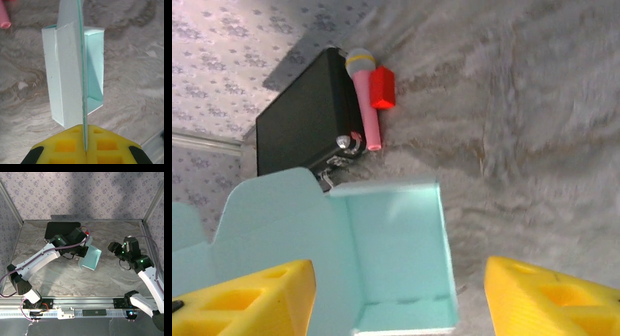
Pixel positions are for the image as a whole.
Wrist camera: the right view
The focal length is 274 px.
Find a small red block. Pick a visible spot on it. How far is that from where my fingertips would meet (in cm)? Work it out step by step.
Where the fingertips would meet: pixel (399, 272), depth ≈ 9.3 cm
Small red block: pixel (382, 87), depth ≈ 42.7 cm
Ahead = object depth - fingertip depth = 42.7 - 9.3 = 33.4 cm
Right of the fingertips ≈ -2.4 cm
Down from the fingertips ≈ -16.1 cm
Distance = √(ahead² + right² + down²) = √(33.4² + (-2.4)² + (-16.1)²) = 37.2 cm
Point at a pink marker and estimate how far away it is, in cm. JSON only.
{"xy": [365, 98], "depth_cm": 45.0}
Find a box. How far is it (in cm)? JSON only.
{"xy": [396, 259], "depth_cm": 29.1}
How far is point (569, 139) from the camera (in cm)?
27.8
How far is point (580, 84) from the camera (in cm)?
27.9
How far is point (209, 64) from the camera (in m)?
0.596
